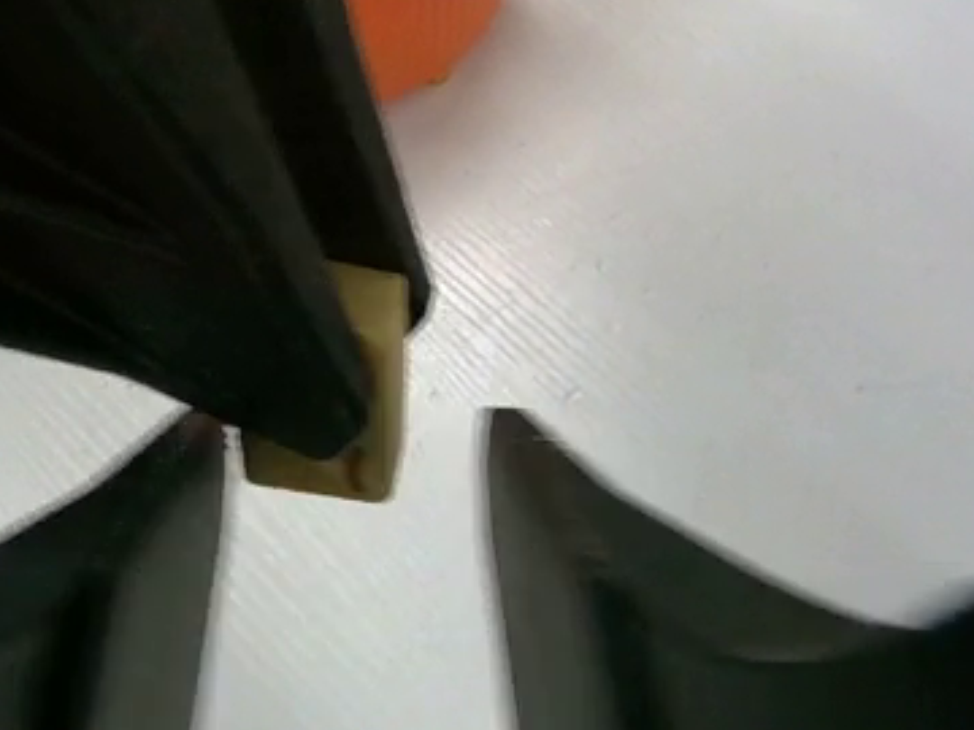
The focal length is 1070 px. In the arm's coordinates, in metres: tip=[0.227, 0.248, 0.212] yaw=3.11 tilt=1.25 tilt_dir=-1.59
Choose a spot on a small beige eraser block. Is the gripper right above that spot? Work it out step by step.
Small beige eraser block: at (374, 298)
Spot straight below the gripper: (351, 428)
Offset right in the picture ≈ 0.005 m
Offset up in the picture ≈ 0.010 m
Picture right, in the arm's axes = (cos(yaw), sin(yaw)) = (cos(3.11), sin(3.11)) = (-1.000, 0.032)
Picture up, in the arm's axes = (-sin(yaw), cos(yaw)) = (-0.032, -1.000)
Move = offset right · picture right + offset up · picture up = 0.005 · (-1.000, 0.032) + 0.010 · (-0.032, -1.000) = (-0.005, -0.010) m
New position = tip + move = (0.227, 0.248) + (-0.005, -0.010) = (0.222, 0.238) m
Length of the move = √((-0.005)² + (-0.010)²) = 0.011 m
Lined up (within 0.02 m)? 0.011 < 0.02, so yes
